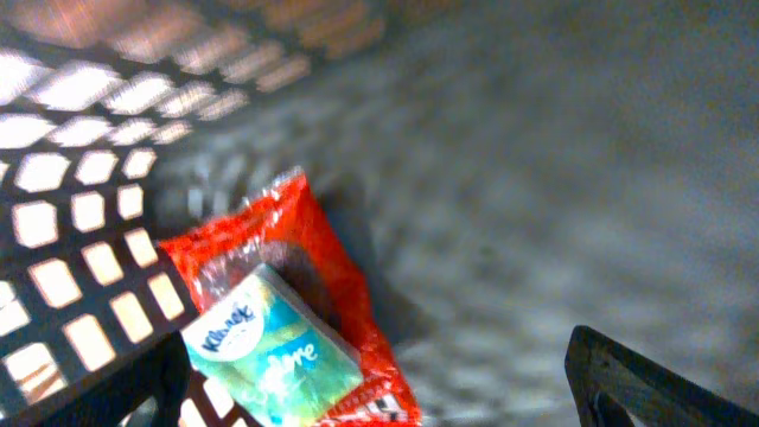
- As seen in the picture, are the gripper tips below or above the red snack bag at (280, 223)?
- The gripper tips appear below the red snack bag at (280, 223) in the picture.
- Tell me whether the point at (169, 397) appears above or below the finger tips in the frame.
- The point at (169, 397) appears below the finger tips in the frame.
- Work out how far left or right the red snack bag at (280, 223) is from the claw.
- Something like 2.0 in left.
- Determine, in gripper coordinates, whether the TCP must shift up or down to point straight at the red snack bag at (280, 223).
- Move down.
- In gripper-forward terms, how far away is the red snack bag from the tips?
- 4.2 in forward.
